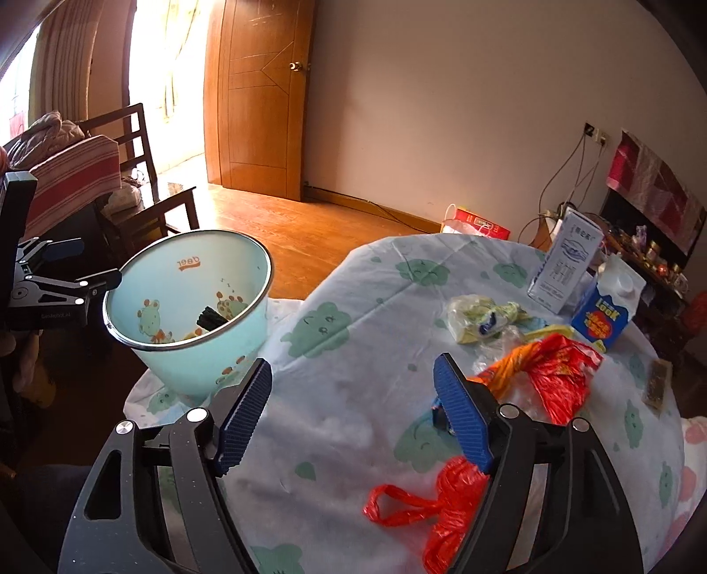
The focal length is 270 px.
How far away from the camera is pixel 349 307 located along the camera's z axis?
0.817 ft

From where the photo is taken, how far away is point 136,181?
97.9 cm

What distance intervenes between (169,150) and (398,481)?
12.235 ft

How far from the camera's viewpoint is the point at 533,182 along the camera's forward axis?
1222 millimetres

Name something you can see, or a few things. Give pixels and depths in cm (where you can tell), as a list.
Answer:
- small blue wrapper (439, 413)
- draped tablecloth (353, 335): 22.4 cm
- tall white carton (568, 264): 25.5 cm
- dark flat packet (658, 385)
- blue juice carton (604, 319)

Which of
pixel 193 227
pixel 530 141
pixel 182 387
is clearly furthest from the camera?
pixel 530 141

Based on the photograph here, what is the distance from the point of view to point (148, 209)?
0.755 metres

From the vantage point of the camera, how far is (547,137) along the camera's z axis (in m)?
1.026

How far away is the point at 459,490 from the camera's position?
0.371ft

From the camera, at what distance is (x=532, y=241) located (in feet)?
4.680

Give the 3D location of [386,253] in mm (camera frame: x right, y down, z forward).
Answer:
(44, -43, 323)

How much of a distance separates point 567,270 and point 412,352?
0.233 m

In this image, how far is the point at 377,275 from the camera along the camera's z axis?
0.289 meters

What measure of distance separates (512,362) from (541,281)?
0.190m

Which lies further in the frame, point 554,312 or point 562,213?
point 562,213

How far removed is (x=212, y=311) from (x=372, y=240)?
122.2 centimetres

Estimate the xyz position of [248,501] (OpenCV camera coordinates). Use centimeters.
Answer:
(-5.8, 12.2, 11.3)

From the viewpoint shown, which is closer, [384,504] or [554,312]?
[384,504]
